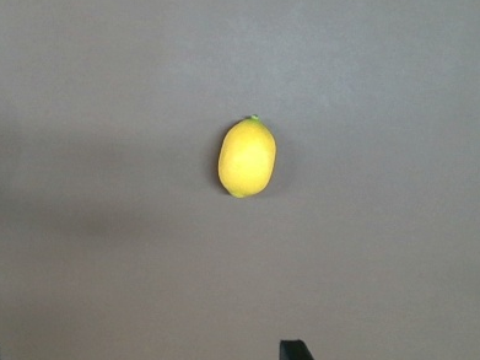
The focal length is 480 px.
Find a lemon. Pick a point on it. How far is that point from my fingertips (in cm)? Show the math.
Where the fingertips would meet: pixel (141, 348), depth ~ 16.4 cm
Lemon: pixel (247, 157), depth ~ 51.8 cm
Ahead = object depth - fingertip depth = 51.8 - 16.4 = 35.4 cm
Right of the fingertips ~ 9.2 cm
Down from the fingertips ~ -7.9 cm
Distance = sqrt(ahead**2 + right**2 + down**2) = sqrt(35.4**2 + 9.2**2 + (-7.9)**2) = 37.4 cm
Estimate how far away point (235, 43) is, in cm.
55.5
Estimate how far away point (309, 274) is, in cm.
59.6
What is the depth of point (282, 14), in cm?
54.7
